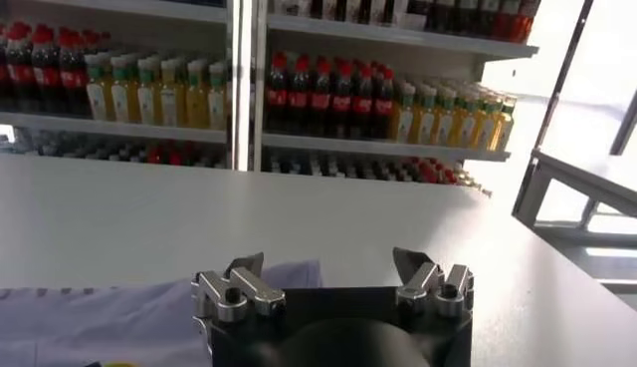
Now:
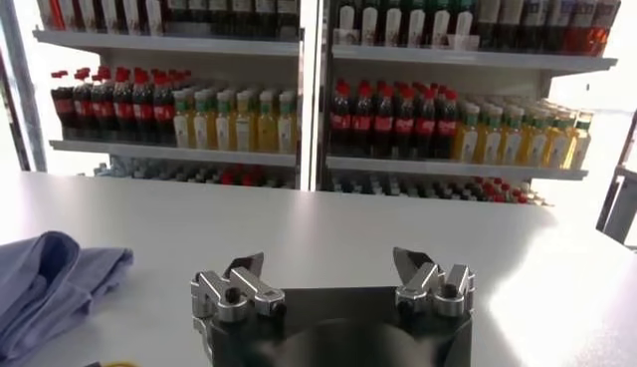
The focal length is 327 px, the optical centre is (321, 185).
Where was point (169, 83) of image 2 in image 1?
[81, 45]
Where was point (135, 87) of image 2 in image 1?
[35, 47]
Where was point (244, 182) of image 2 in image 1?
[172, 160]
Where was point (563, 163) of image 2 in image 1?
[490, 144]
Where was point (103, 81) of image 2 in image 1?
out of view
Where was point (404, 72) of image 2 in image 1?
[345, 48]
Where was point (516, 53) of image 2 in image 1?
[450, 35]
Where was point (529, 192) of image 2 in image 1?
[460, 172]
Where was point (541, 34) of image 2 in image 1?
[474, 18]
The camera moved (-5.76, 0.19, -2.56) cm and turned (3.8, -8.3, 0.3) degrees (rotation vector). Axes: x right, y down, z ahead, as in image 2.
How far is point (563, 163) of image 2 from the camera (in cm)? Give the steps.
In image 1: (490, 144)
Lens distortion: small
With the camera's turn undone = (490, 144) rotated by (-3.8, 8.3, -0.3) degrees = (554, 162)
Parallax in x = 554 - 563 = -9 px, too small to triangulate
Estimated depth ≈ 109.8 cm
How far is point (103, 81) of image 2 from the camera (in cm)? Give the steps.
In image 1: out of view, so can't triangulate
Estimated depth ≈ 113.8 cm
